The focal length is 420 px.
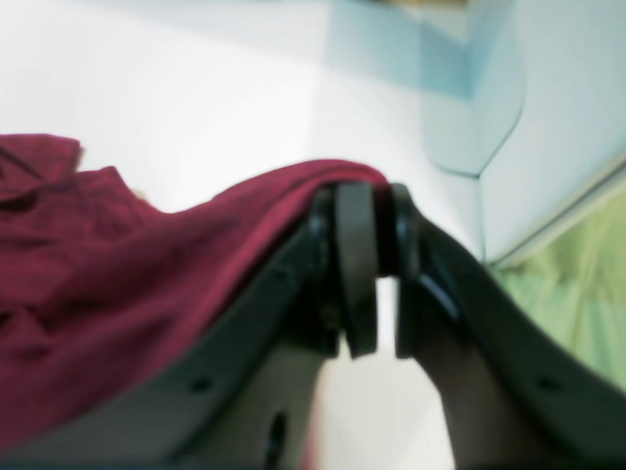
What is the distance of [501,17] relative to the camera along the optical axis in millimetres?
412

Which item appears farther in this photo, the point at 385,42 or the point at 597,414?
the point at 385,42

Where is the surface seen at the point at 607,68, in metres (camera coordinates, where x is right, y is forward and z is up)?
(0.192, 0.246, 0.110)

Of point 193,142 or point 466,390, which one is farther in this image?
point 193,142

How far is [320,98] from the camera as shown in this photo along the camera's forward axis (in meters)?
0.439

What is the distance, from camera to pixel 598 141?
245 mm

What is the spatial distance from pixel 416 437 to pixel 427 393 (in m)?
0.032

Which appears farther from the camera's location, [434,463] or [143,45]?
[143,45]

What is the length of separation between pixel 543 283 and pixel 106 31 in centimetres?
48.6

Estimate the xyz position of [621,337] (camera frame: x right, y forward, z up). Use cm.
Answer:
(28.7, 34.5, -9.6)

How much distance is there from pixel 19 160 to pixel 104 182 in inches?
2.54

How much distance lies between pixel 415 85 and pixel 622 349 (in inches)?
13.70

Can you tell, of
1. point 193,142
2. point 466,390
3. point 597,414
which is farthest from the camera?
point 193,142

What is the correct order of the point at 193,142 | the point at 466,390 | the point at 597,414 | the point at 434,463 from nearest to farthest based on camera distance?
1. the point at 597,414
2. the point at 466,390
3. the point at 434,463
4. the point at 193,142

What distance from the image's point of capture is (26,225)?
341mm

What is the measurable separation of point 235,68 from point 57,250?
0.778ft

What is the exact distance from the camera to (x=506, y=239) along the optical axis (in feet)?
1.113

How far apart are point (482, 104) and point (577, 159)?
0.191m

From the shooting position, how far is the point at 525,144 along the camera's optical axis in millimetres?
329

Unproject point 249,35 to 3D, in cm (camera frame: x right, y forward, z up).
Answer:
(-6.5, 46.8, 21.6)

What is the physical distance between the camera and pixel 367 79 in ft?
1.514

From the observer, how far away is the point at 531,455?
5.0 centimetres

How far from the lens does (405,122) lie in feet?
1.440
